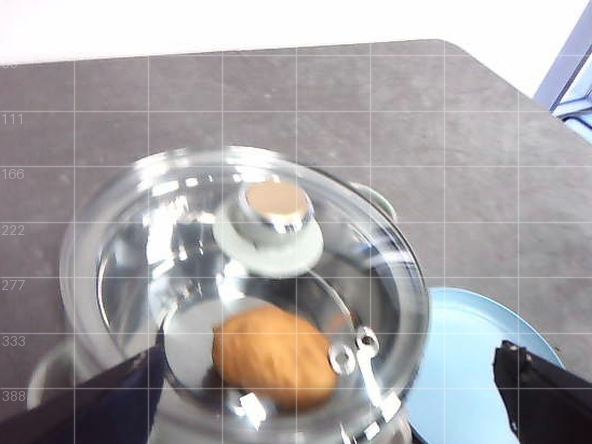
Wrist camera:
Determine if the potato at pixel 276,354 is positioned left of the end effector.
yes
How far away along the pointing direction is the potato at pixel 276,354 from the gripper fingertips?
167 mm ahead.
